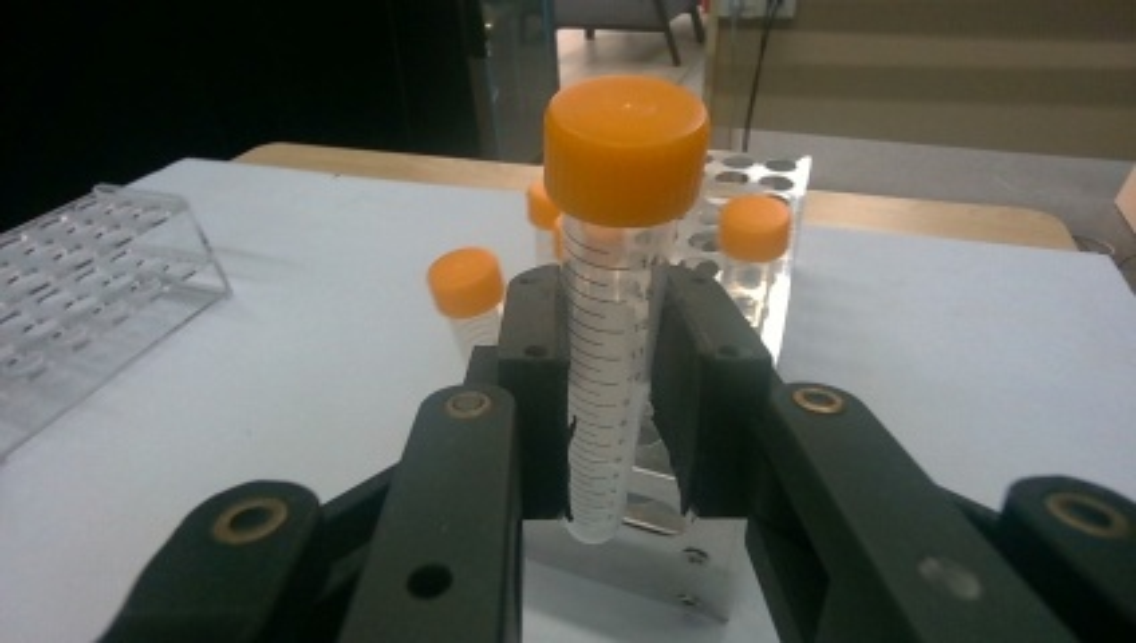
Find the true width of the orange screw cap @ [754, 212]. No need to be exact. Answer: 0.02 meters
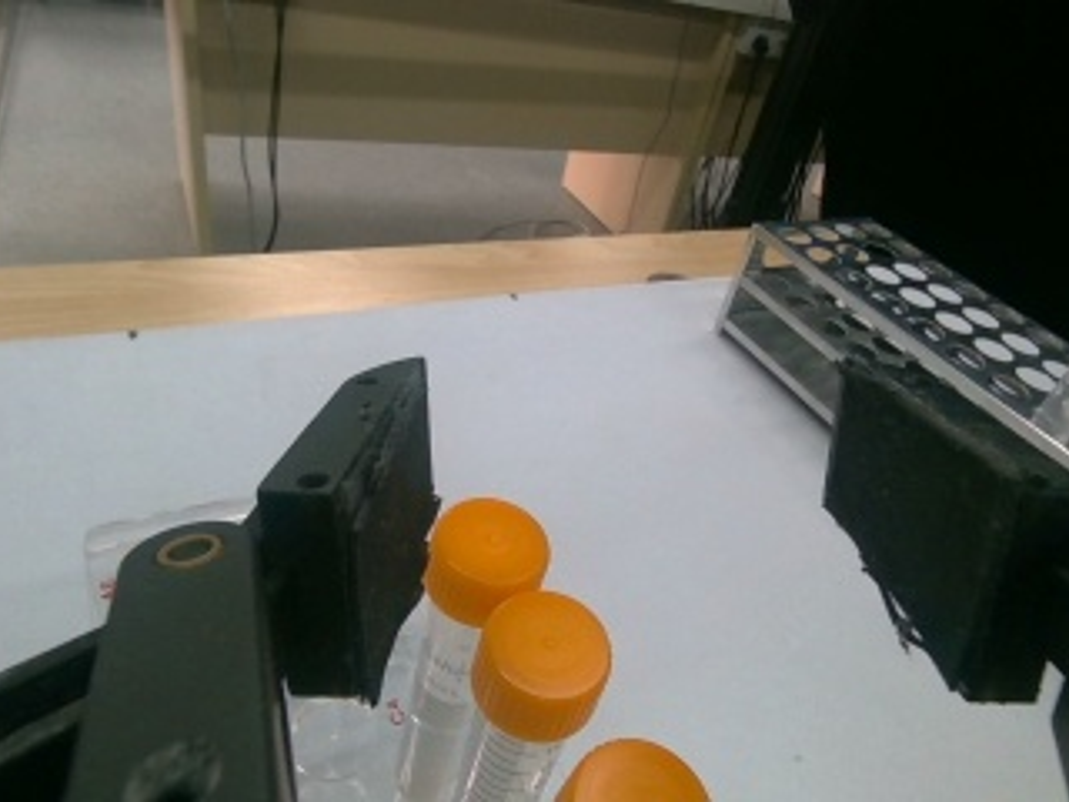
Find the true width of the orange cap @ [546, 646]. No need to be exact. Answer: 0.02 meters
